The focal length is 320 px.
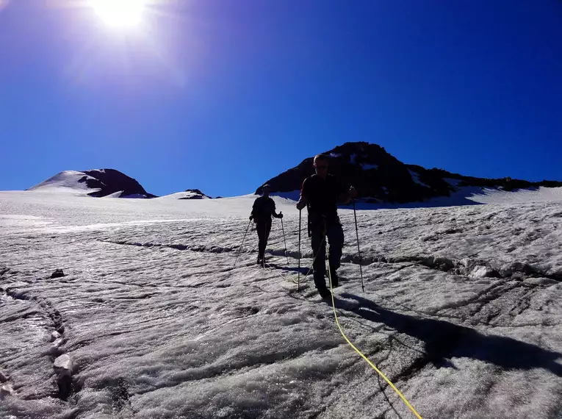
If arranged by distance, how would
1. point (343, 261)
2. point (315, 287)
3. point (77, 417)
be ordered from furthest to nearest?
point (343, 261) > point (315, 287) > point (77, 417)

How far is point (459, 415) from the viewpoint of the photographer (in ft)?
7.61

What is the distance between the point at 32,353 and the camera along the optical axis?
3.36m

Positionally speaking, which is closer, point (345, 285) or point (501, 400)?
point (501, 400)

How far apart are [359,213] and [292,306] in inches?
524

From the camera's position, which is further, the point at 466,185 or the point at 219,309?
the point at 466,185

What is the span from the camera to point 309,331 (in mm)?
3682

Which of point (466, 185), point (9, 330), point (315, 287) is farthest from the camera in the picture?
point (466, 185)

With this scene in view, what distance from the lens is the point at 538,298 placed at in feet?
14.6

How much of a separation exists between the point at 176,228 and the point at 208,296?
11.6 metres

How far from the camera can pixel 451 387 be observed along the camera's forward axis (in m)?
2.64

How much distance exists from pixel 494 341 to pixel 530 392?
888 millimetres

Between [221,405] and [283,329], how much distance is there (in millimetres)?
1376

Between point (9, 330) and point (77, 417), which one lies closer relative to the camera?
point (77, 417)

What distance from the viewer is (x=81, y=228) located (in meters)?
18.9

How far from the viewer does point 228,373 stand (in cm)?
293

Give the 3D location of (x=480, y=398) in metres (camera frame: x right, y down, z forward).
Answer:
(1.54, 1.46, 2.49)

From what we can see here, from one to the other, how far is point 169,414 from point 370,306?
309cm

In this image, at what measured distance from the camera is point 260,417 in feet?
7.74

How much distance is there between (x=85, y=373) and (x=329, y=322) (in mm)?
2603

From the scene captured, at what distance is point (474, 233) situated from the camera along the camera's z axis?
7.76 meters

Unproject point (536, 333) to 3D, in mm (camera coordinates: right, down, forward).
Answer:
(2746, 1330, 3469)

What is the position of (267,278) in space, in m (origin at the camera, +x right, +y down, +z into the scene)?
(-0.28, 1.43, 6.73)
